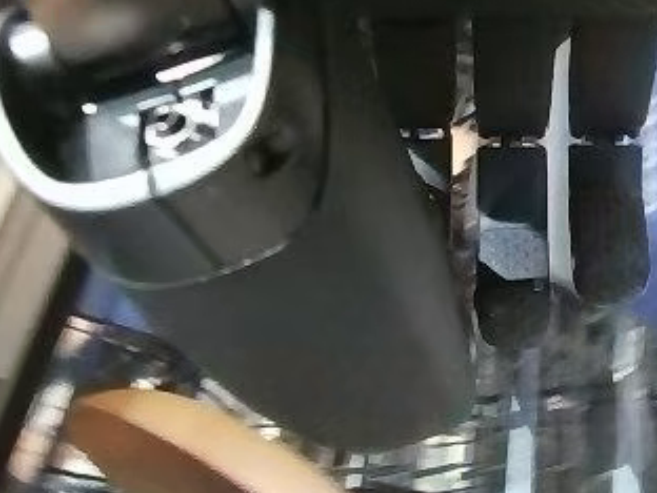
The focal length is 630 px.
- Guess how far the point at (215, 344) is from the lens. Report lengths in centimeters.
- 7.9 cm
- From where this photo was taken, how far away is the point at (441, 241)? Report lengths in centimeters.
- 8.8 cm
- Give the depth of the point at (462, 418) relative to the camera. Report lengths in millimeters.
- 109 mm
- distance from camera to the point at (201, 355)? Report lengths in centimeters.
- 8.1 cm
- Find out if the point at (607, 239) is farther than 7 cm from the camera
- yep
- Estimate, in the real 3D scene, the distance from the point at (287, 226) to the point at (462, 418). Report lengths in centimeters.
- 6.2 cm
